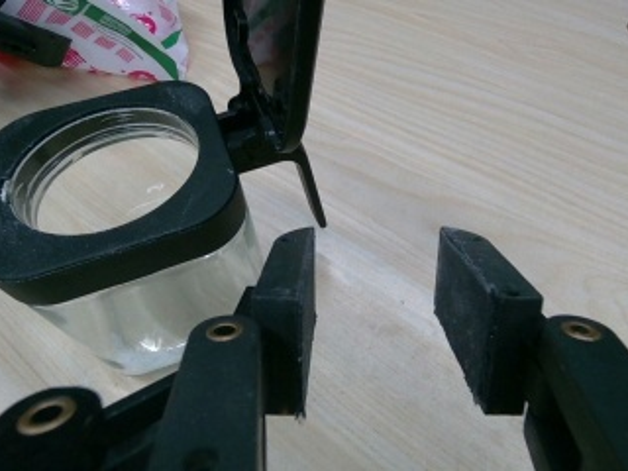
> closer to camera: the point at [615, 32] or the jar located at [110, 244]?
The jar located at [110, 244]
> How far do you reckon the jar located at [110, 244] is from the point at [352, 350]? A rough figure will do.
11cm
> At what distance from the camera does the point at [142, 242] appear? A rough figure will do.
12cm
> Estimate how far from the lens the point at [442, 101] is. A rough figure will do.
28cm
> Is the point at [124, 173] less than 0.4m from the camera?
Yes
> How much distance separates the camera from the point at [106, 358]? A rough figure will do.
16cm
